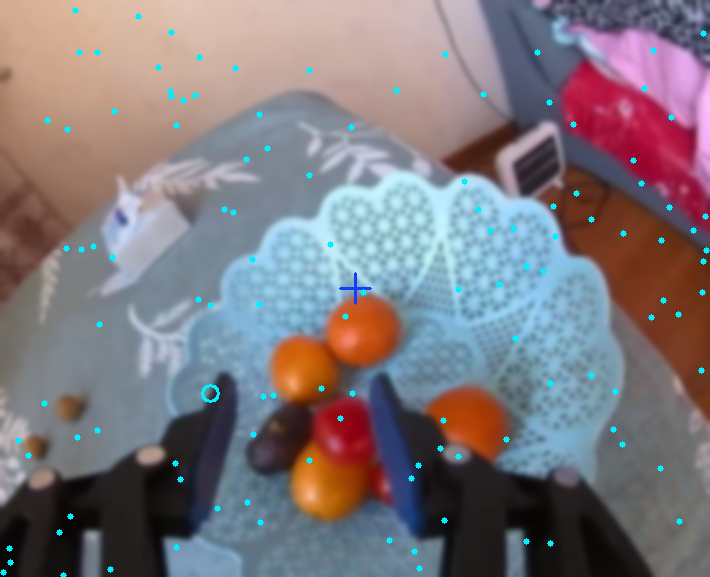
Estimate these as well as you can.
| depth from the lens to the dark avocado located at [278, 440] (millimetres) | 160 |
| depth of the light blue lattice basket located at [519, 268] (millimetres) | 175 |
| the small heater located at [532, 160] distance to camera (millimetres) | 1127 |
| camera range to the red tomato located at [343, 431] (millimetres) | 146 |
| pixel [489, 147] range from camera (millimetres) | 1463 |
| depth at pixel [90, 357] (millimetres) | 322 |
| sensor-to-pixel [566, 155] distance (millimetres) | 1226 |
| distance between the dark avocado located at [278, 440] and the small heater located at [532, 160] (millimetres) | 1261 |
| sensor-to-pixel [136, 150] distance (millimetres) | 979 |
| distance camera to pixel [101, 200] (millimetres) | 1012 |
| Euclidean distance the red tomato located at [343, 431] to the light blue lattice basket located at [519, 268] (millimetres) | 113 |
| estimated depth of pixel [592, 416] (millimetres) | 109 |
